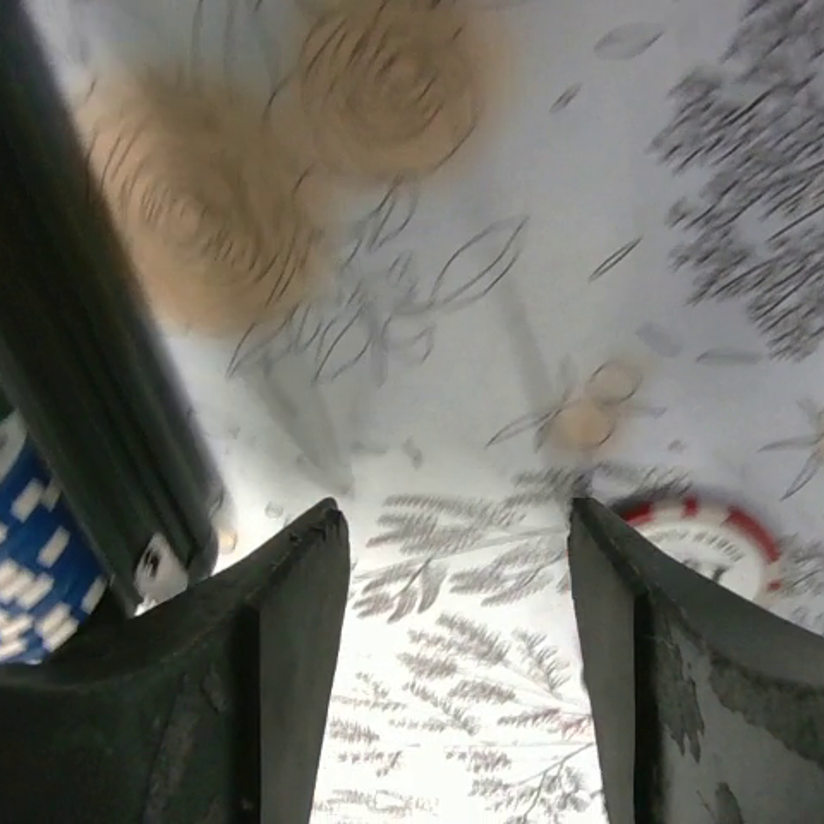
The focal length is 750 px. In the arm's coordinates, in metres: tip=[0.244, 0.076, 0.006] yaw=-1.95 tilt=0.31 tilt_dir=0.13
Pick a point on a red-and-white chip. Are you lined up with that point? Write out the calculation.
Red-and-white chip: at (704, 533)
Going straight down, the gripper lands at: (462, 495)
Offset right in the picture ≈ 0.049 m
Offset up in the picture ≈ -0.004 m
Picture right, in the arm's axes = (cos(yaw), sin(yaw)) = (cos(-1.95), sin(-1.95)) = (-0.370, -0.929)
Picture up, in the arm's axes = (-sin(yaw), cos(yaw)) = (0.929, -0.370)
Move = offset right × picture right + offset up × picture up = 0.049 × (-0.370, -0.929) + (-0.004) × (0.929, -0.370) = (-0.022, -0.044) m
Goal = tip + move = (0.244, 0.076) + (-0.022, -0.044) = (0.222, 0.032) m
Distance to move = √((-0.022)² + (-0.044)²) = 0.049 m
Lined up (within 0.02 m)? 0.049 ≥ 0.02, so no
